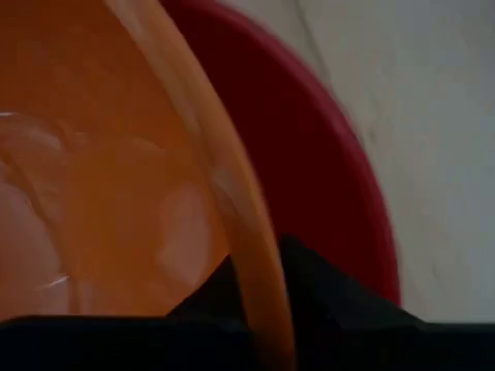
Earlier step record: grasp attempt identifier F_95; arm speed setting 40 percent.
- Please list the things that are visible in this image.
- Orange rounded object, red rounded object, dark gripper, pale surface
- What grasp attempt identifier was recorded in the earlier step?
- F_95
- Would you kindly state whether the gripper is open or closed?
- It cannot be determined with certainty, as the orange rim obscures the area between the dark gripper parts.
- For the next grasp on the red bowl at (314, 177), shift left or shift right?
- Right
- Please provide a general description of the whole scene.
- A dimly lit close-up shows a glossy orange object with a curved rim, with a red curved object partly visible behind it. A pale surface lies to the right, and dark gripper parts appear along the bottom edge.
